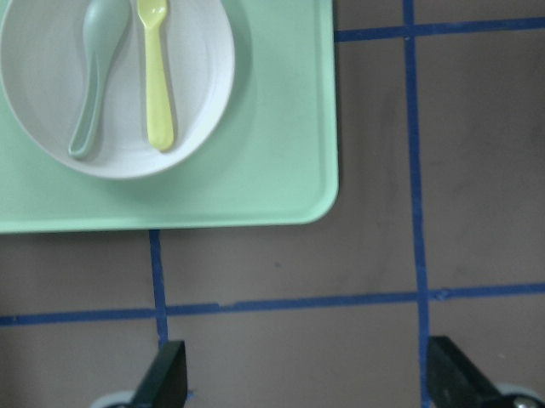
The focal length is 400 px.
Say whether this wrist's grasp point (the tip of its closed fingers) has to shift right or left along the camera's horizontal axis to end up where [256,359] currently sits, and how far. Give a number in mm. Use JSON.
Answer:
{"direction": "left", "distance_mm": 28}

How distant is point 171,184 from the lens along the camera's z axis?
1.186ft

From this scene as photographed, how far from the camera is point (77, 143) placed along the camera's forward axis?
0.356 m

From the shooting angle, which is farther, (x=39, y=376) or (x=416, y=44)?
(x=39, y=376)

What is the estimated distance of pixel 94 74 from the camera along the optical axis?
348 millimetres

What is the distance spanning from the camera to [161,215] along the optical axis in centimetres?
36.2

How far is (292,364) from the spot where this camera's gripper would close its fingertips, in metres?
0.231

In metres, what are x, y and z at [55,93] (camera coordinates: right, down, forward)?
(-0.195, -0.101, 0.353)

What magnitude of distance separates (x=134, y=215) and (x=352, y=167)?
0.205 metres

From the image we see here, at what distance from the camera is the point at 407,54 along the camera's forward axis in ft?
1.156

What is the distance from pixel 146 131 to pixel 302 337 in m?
0.239

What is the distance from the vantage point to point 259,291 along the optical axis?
368 mm

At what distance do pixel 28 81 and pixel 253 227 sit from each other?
0.778ft

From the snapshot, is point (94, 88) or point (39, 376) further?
point (39, 376)

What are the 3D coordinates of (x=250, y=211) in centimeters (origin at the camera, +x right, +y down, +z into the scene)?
(-2.1, 0.5, 36.2)

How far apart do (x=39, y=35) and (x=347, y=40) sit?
0.896 ft

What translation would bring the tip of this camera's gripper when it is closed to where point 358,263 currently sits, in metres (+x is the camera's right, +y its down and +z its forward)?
(0.067, -0.003, 0.205)

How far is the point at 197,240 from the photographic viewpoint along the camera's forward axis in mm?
365

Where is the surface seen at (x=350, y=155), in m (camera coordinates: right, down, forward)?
(0.070, -0.045, 0.359)

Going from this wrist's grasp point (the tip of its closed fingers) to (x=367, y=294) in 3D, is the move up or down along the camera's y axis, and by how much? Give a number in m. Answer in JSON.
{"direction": "down", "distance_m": 0.025}

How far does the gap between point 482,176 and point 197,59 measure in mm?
278

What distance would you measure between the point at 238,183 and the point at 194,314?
0.130 m

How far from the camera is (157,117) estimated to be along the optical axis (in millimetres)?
347

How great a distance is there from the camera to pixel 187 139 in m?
0.351
